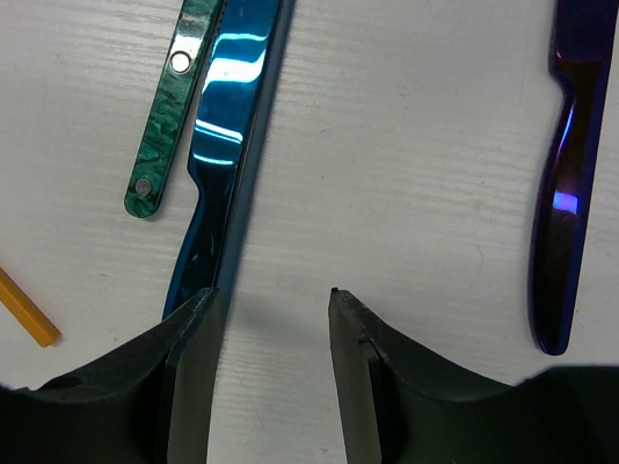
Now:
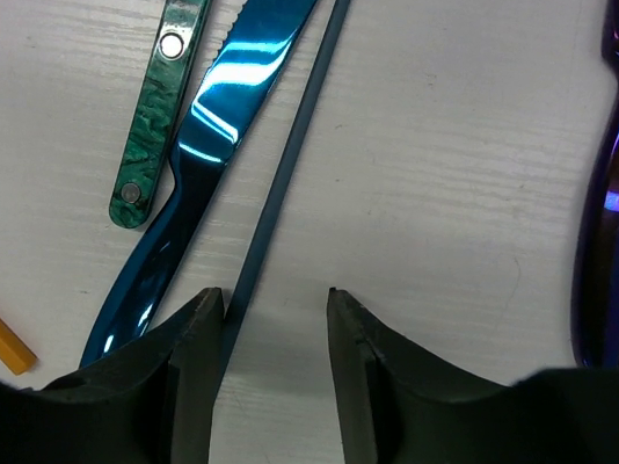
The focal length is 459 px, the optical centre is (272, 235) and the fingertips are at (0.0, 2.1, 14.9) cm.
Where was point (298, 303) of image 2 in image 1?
[290, 284]
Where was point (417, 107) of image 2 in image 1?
[391, 114]
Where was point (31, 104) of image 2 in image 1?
[59, 112]
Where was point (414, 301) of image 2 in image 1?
[390, 282]
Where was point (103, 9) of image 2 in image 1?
[122, 31]
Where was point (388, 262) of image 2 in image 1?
[368, 249]
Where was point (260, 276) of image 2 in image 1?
[256, 261]
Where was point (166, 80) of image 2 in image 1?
[175, 91]
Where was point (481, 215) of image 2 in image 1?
[448, 207]
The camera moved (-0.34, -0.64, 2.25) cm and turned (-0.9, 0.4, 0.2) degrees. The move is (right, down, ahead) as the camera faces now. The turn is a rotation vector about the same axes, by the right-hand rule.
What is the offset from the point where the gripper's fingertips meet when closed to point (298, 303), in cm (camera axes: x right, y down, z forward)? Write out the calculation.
In image 1: (290, 284)
Lens distortion: small
Without the rotation = (290, 284) rotated by (0.9, -0.4, -0.2) degrees = (287, 277)
Shift in y = 277 − 303 = -26 px
Pixels from centre = 277 − 235 = 42 px
Depth = (focal length × move down − pixels from centre × move ahead) ÷ shift = (459 × (-0.64) − 42 × 2.25) ÷ (-26) = (-293.76 − 94.5) ÷ (-26) = -388.26 ÷ (-26) = 14.9 cm
Right of the camera = (x − centre x) × depth ÷ focal length = (298 − 272) × 14.9 ÷ 459 = 0.8 cm
Down from the camera = (y − centre y) × depth ÷ focal length = (303 − 235) × 14.9 ÷ 459 = 2.2 cm
From the fingertips = (right, down, depth) − fingertips = (0.8, 2.2, 14.9) − (0.0, 2.1, 14.9) = (0.8, 0.1, 0.0) cm
Between the fingers? yes
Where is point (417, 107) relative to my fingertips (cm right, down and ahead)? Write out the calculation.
In image 1: (391, 114)
Lens distortion: small
Without the rotation = (391, 114) rotated by (0.9, -0.4, -0.2) degrees = (388, 106)
Shift in x = 388 − 417 = -29 px
Pixels from centre = 388 − 272 = 116 px
Depth = (focal length × move right − pixels from centre × move ahead) ÷ shift = (459 × (-0.34) − 116 × 2.25) ÷ (-29) = (-156.06 − 261) ÷ (-29) = -417.06 ÷ (-29) = 14.4 cm
Right of the camera = (x − centre x) × depth ÷ focal length = (417 − 272) × 14.4 ÷ 459 = 4.5 cm
Down from the camera = (y − centre y) × depth ÷ focal length = (107 − 235) × 14.4 ÷ 459 = -4.0 cm
From the fingertips = (right, down, depth) − fingertips = (4.5, -4.0, 14.4) − (0.0, 2.1, 14.9) = (4.5, -6.1, -0.5) cm
Between the fingers? no
